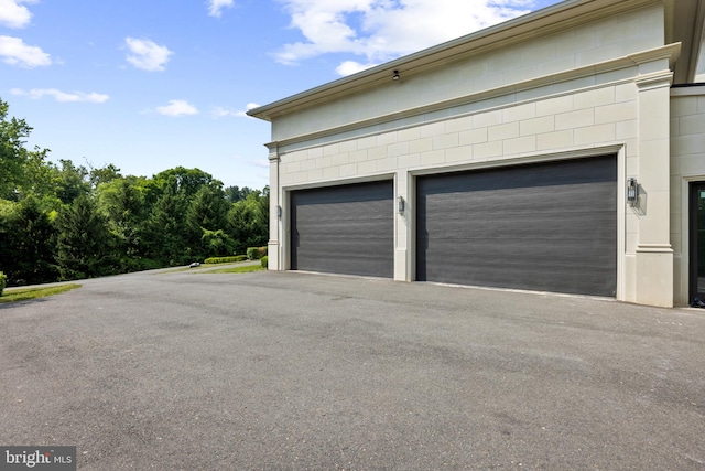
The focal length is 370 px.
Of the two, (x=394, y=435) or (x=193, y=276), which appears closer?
(x=394, y=435)

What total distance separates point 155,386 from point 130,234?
2650 centimetres

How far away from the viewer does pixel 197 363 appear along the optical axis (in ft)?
13.3

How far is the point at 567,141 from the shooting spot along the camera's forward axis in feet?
27.3

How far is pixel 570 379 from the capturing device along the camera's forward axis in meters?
3.52

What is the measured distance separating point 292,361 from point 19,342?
13.0 ft

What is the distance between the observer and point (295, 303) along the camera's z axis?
752cm

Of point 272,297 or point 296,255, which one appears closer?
point 272,297

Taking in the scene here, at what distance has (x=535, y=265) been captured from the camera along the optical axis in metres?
8.89

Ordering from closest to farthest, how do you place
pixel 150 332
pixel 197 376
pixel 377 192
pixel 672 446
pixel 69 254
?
pixel 672 446 < pixel 197 376 < pixel 150 332 < pixel 377 192 < pixel 69 254

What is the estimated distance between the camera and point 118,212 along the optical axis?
26.9m

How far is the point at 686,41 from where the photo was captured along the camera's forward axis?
1065cm

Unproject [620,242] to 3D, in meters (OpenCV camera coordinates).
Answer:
(5.59, 0.14, 7.72)

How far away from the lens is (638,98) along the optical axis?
761 cm

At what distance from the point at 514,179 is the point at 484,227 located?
55.9 inches

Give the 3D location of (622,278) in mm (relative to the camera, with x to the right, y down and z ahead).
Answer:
(5607, 891, 7688)

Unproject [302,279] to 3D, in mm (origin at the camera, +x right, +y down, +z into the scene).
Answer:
(-1576, 1385, 11656)

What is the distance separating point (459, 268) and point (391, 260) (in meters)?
2.15

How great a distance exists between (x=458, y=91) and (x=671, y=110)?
4.62m

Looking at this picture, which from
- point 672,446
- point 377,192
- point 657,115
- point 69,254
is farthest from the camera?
point 69,254

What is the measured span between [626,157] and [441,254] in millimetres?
4742

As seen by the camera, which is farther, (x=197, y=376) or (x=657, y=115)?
(x=657, y=115)

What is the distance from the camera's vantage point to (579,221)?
326 inches
